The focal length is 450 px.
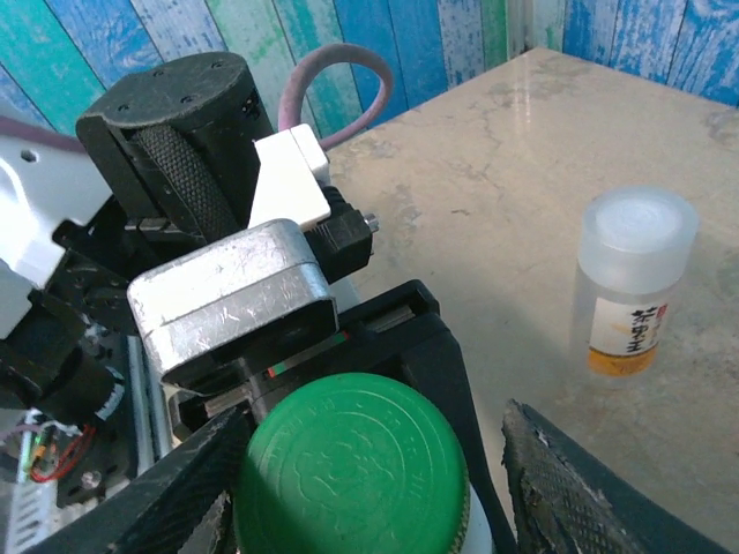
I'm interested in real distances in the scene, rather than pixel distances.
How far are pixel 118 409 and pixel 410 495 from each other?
46.0 cm

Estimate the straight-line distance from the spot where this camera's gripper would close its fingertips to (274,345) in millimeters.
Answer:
34

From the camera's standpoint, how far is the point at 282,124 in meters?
0.133

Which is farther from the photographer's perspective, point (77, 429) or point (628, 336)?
point (77, 429)

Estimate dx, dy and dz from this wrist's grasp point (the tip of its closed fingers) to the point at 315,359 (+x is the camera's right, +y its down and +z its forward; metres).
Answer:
(-0.018, -0.006, 0.048)

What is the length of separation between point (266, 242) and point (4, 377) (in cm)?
37.9

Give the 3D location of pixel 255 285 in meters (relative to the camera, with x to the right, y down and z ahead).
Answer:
(-0.024, 0.002, 0.097)

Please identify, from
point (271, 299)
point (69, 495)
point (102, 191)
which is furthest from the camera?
point (69, 495)

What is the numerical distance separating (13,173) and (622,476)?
38.8cm

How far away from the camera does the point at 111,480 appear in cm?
39.3

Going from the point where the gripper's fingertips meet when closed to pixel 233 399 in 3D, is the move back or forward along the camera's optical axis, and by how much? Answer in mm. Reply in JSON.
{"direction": "forward", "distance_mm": 52}

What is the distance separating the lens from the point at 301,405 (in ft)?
0.265

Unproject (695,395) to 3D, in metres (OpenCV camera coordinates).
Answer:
(0.235, 0.087, 0.323)

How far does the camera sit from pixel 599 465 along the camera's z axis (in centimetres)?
6.7

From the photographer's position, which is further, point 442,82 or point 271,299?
point 442,82

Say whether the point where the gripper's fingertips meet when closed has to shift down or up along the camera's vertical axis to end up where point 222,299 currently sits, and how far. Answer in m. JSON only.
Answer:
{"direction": "up", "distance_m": 0.027}

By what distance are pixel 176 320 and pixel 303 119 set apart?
0.668 m

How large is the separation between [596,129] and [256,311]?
584 mm

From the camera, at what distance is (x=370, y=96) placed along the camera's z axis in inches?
28.99

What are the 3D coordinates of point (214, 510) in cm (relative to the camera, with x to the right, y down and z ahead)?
(-2.9, 4.4, 8.3)

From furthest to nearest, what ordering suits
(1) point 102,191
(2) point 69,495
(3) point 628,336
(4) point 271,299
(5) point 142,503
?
(2) point 69,495, (3) point 628,336, (1) point 102,191, (4) point 271,299, (5) point 142,503

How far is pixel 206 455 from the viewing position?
0.238 feet

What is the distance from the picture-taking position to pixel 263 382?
0.138 meters

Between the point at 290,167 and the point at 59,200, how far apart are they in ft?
0.489

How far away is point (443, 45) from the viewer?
742 millimetres

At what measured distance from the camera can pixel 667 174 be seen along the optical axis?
475 mm

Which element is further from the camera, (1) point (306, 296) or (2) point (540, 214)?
(2) point (540, 214)
